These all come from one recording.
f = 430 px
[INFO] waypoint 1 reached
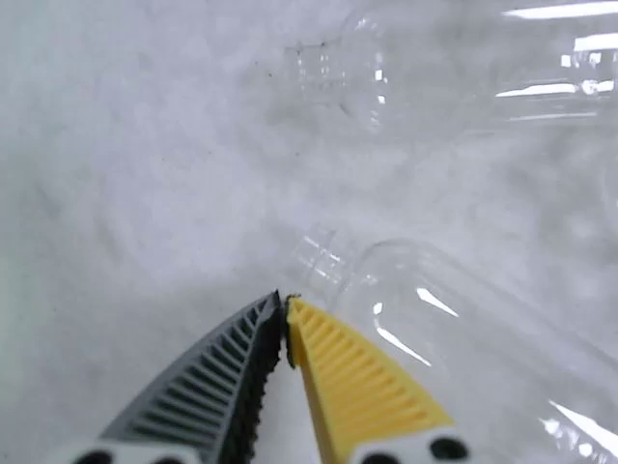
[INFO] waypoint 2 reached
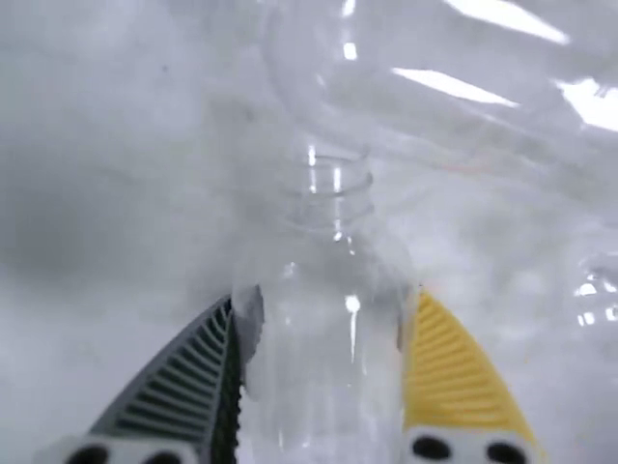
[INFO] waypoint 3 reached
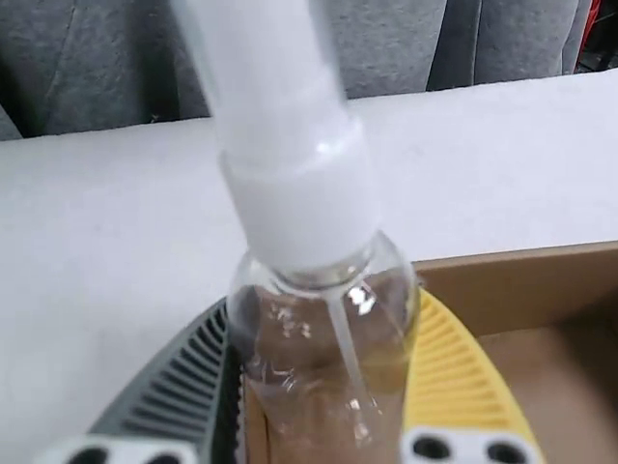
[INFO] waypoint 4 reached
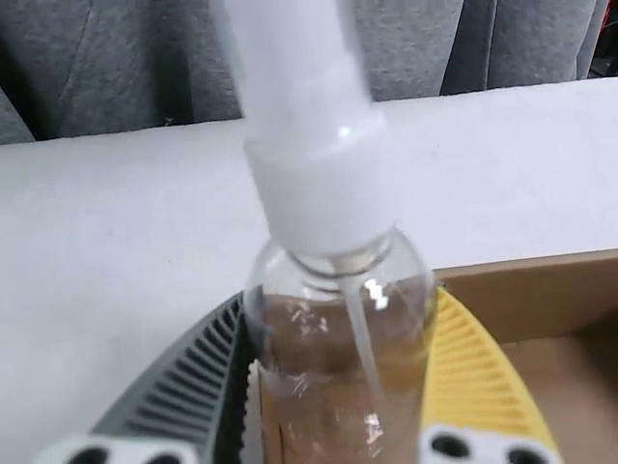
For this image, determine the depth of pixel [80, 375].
0.165 m or so.
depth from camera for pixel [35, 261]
0.200 m from the camera.
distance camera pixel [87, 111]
The depth is 0.285 m.
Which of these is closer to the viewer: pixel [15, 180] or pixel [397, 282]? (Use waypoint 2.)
It looks like pixel [15, 180] is nearer.
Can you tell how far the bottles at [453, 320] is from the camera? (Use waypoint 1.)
Close to 0.141 m.
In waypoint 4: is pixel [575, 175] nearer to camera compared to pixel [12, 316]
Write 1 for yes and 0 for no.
0
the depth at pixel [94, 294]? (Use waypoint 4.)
I'd say 0.189 m.
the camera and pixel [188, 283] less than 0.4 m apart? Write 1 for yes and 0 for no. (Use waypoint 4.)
1
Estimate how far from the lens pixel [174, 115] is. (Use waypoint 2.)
Close to 0.104 m.
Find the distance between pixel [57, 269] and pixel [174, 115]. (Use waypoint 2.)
Just about 0.056 m.
